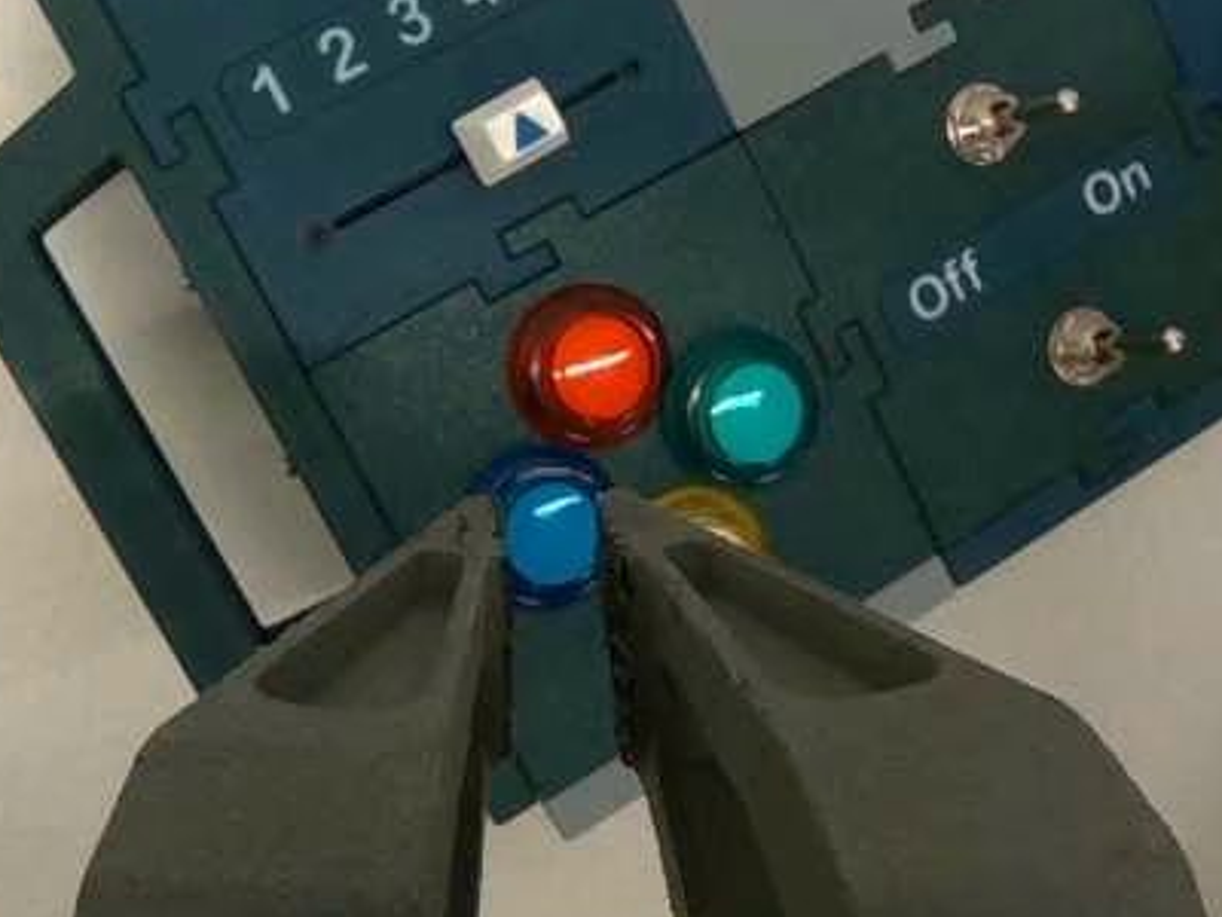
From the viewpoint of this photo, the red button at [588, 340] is 10.1 inches away.
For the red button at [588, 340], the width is 1.2 inches.
